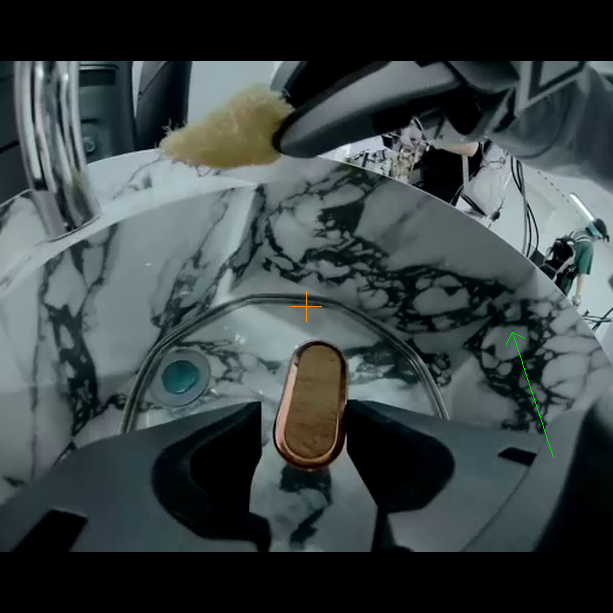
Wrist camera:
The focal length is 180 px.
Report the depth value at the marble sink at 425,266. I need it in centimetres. ~18.9 centimetres
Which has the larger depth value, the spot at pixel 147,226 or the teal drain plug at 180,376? the teal drain plug at 180,376
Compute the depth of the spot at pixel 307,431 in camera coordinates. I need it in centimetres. ~8.0 centimetres
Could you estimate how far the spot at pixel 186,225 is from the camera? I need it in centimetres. ~13.9 centimetres
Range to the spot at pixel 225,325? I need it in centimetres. ~20.4 centimetres
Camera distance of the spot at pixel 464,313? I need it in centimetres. ~19.1 centimetres
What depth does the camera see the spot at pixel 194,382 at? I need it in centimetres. ~15.0 centimetres
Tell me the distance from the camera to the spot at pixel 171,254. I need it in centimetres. ~13.8 centimetres
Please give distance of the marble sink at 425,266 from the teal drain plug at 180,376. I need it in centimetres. ~28.5 centimetres
